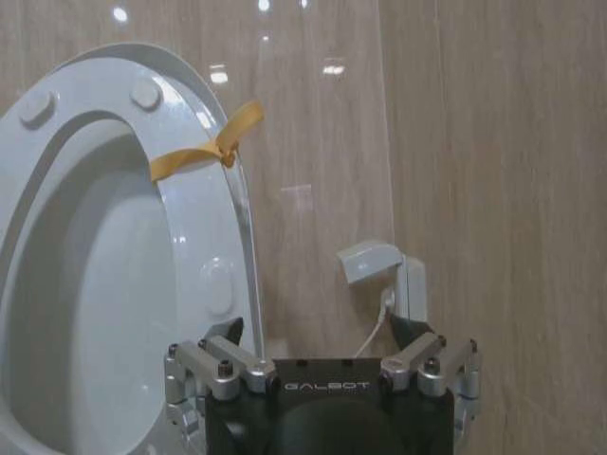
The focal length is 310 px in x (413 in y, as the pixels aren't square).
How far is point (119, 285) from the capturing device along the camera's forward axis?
0.391 m

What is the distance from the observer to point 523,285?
0.335 metres

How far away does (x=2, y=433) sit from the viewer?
0.988 ft

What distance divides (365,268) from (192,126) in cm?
34.0

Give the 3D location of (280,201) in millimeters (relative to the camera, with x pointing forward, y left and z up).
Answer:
(670, 58, 55)

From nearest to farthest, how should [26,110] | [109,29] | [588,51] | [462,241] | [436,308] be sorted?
[588,51] → [26,110] → [462,241] → [436,308] → [109,29]

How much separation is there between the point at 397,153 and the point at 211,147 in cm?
43.3

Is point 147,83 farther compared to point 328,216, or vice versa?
point 328,216

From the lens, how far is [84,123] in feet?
1.151

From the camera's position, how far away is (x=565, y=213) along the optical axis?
27.7 centimetres

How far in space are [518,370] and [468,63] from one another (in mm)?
292

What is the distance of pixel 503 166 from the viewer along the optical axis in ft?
1.151

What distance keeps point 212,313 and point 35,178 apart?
23.7cm

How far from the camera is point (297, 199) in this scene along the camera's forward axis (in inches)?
26.50

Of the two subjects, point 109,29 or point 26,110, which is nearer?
point 26,110

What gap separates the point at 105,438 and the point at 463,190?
527 millimetres

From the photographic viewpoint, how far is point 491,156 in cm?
36.7

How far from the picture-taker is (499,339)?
38.1 centimetres

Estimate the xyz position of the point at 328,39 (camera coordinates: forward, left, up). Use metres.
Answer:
(0.688, -0.049, 0.331)

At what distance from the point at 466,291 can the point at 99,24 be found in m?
0.815

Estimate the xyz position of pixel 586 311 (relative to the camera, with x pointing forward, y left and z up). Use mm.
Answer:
(265, -243, -50)

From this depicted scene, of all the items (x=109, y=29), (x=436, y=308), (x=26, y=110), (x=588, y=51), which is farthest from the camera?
(x=109, y=29)

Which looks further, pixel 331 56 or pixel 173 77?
pixel 331 56
